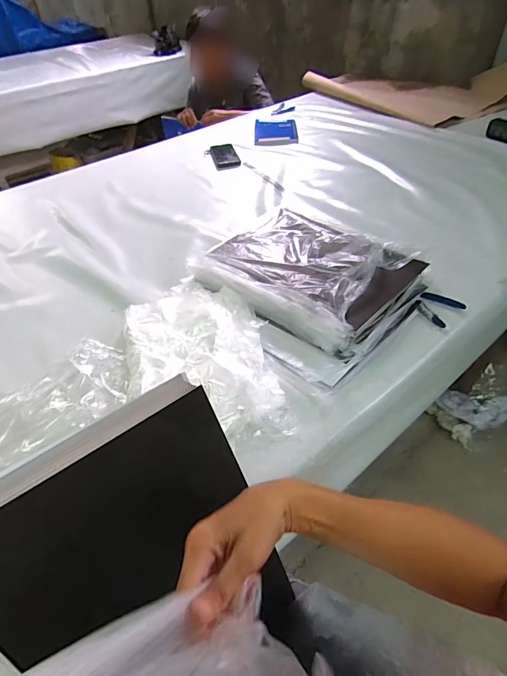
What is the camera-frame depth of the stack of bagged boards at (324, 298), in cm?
75.1
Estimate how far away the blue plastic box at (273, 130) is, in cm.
143.1
